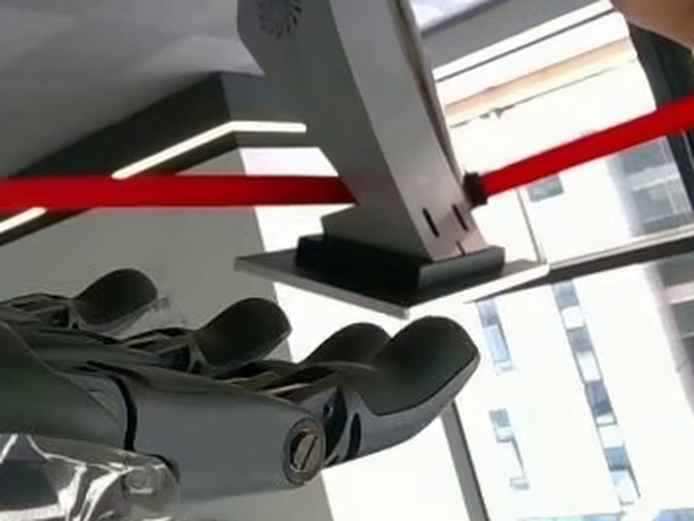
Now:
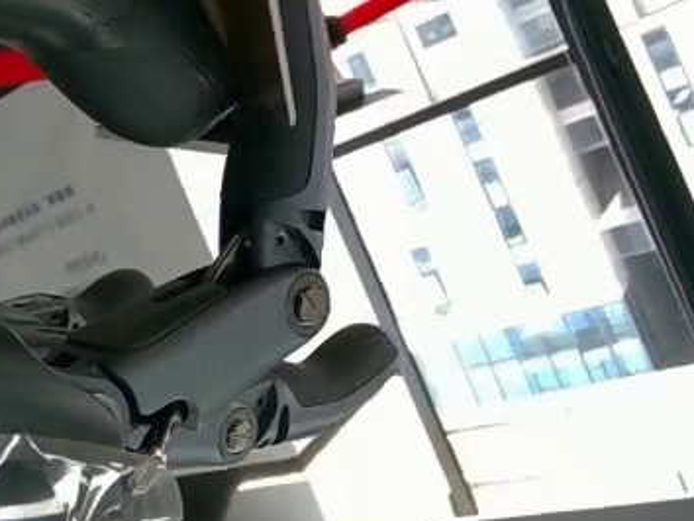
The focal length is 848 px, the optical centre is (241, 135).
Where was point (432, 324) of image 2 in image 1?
[504, 496]
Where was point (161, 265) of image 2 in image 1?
hidden
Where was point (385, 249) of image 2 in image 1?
[465, 405]
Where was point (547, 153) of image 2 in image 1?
[652, 332]
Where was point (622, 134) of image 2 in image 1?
out of view
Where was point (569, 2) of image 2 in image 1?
out of view
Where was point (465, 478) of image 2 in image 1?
out of view
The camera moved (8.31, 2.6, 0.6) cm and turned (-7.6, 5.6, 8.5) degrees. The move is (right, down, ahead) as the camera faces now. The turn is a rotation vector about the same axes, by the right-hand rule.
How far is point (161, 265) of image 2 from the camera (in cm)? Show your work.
Match in image 1: hidden, so can't triangulate
Estimated depth ≈ 348.2 cm
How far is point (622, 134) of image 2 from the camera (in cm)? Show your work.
Match in image 1: out of view, so can't triangulate
Estimated depth ≈ 344.1 cm
